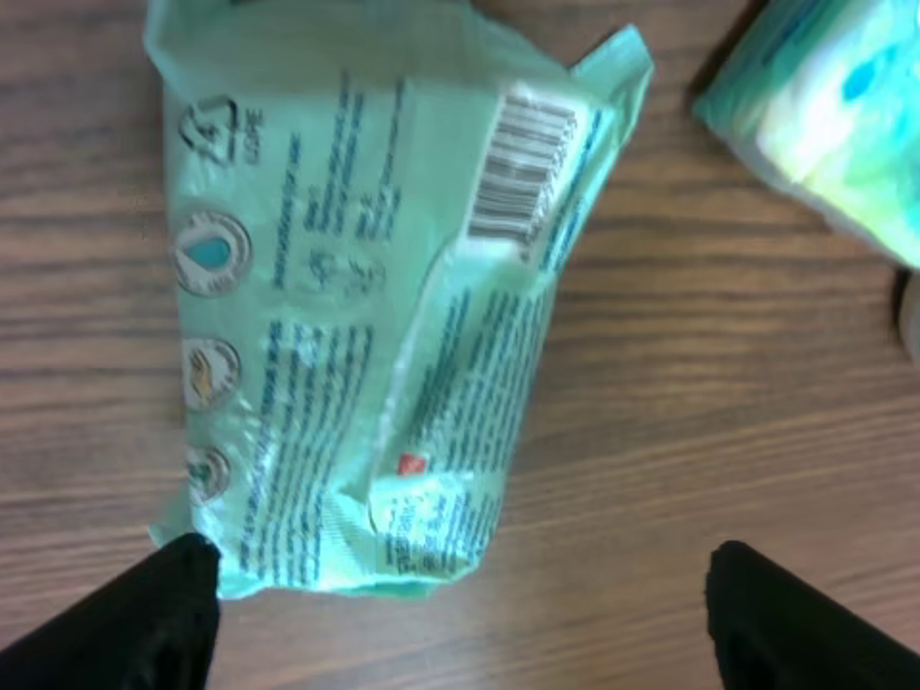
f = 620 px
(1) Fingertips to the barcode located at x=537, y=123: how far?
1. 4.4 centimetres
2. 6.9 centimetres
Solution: 2. 6.9 centimetres
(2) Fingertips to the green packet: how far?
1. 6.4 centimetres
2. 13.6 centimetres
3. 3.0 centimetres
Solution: 1. 6.4 centimetres
